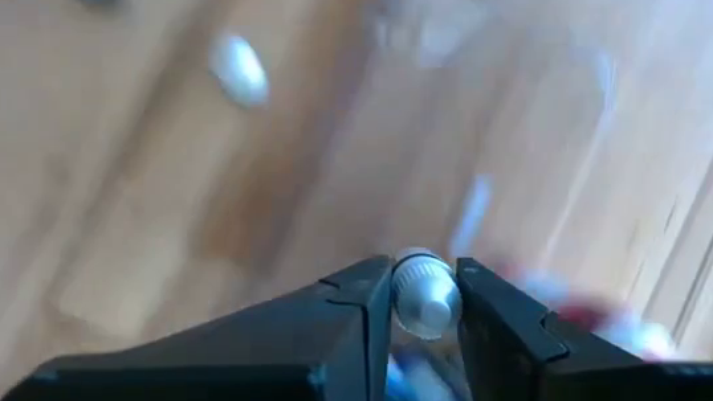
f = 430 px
Operator: What's the camera's distance to point (669, 82)?
a. 17.3 centimetres
b. 25.5 centimetres
c. 11.7 centimetres
Robot: b.
Operator: Compare the depth of point (508, 203) and point (54, 277); which is closer to the camera?
a. point (508, 203)
b. point (54, 277)
Robot: b.
Operator: Find the depth of point (577, 343).
a. 10.2 centimetres
b. 28.5 centimetres
c. 6.1 centimetres
d. 17.1 centimetres
Robot: c.
